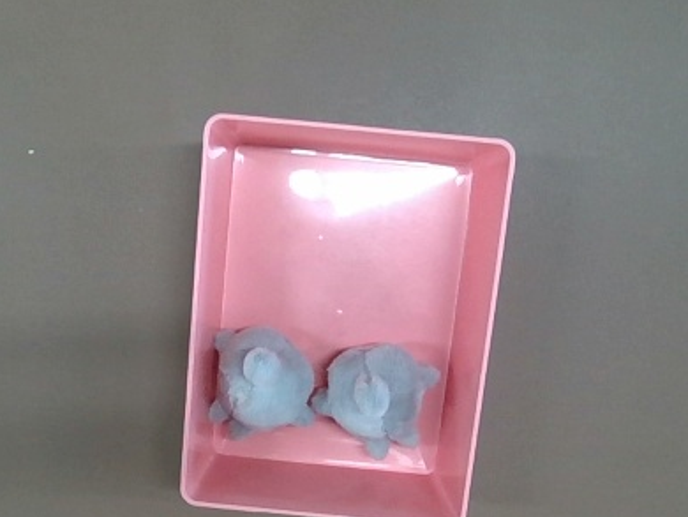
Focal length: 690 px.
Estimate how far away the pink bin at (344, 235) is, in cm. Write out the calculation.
True span ≈ 32.4 cm
Edge pixels: (325, 516), (361, 128)
Apparent span = √((361 − 325)² + (516 − 128)²) = 390 px
Depth = focal length × true span / apparent span = 690 × 32.4 / 390 = 57.3 cm
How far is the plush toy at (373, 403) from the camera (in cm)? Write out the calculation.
True span ≈ 8.7 cm
Edge pixels: (354, 435), (406, 351)
Apparent span = √((406 − 354)² + (435 − 351)²) = 99 px
Depth = focal length × true span / apparent span = 690 × 8.7 / 99 = 60.6 cm
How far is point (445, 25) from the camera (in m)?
0.60
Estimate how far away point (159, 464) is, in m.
0.68
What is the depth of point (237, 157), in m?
0.62
